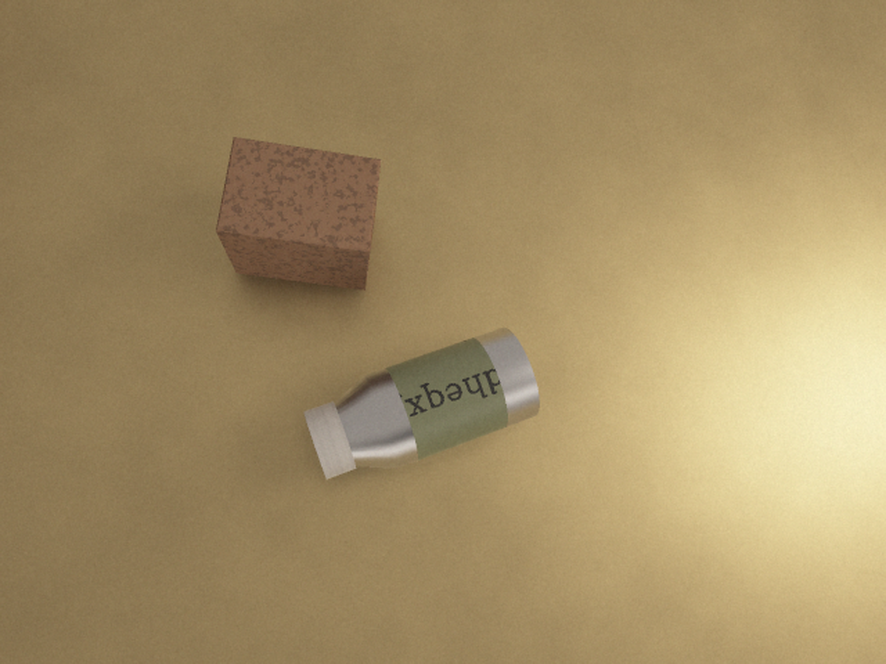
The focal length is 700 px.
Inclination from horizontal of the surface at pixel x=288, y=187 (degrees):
0
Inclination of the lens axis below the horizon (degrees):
75
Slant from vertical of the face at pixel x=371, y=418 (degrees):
66
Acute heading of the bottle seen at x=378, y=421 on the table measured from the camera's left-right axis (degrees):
21
